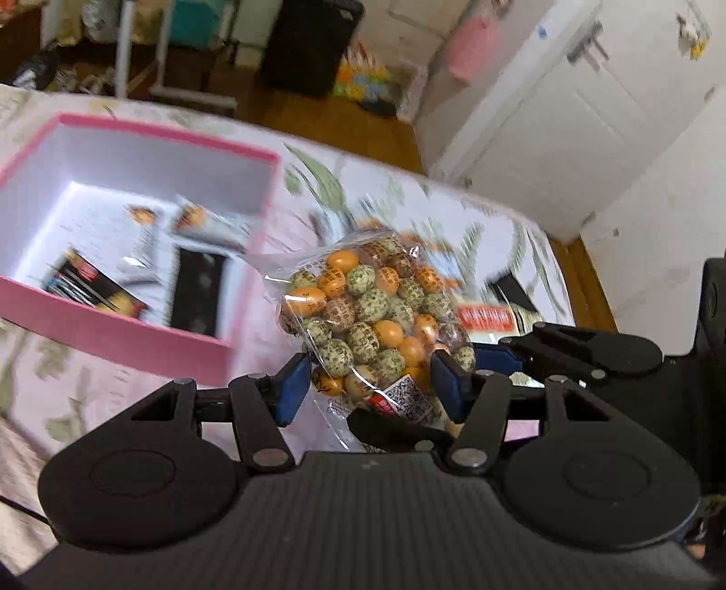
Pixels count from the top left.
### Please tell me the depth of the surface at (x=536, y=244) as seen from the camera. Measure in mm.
The depth is 632 mm.

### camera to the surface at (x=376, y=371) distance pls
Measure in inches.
About 5.8 in.

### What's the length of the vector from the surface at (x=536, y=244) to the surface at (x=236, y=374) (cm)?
I'd say 60.3 cm.

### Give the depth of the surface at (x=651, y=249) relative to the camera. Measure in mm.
Roughly 1210 mm from the viewpoint.

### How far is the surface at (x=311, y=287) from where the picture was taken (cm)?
Roughly 15.8 cm from the viewpoint.

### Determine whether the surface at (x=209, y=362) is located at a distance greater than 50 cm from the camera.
No

